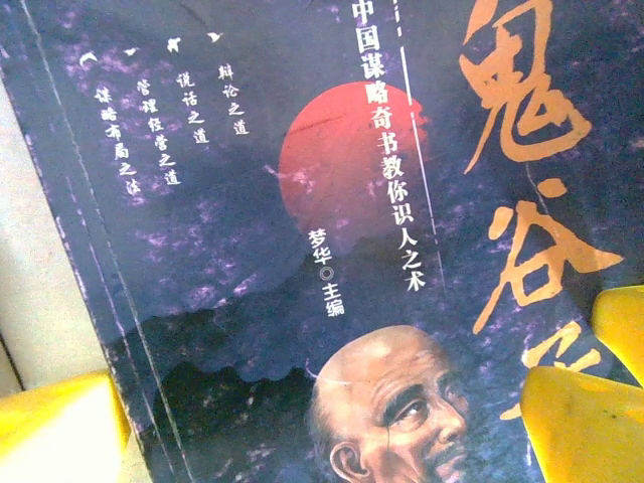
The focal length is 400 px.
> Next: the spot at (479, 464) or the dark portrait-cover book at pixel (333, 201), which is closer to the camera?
The dark portrait-cover book at pixel (333, 201) is in front.
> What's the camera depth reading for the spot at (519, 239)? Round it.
Close to 10 centimeters.
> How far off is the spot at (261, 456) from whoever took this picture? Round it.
Approximately 10 centimeters.
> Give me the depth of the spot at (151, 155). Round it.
About 8 centimeters.
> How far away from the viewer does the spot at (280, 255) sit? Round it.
It's about 9 centimeters away.
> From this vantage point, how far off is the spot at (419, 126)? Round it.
9 centimeters from the camera.
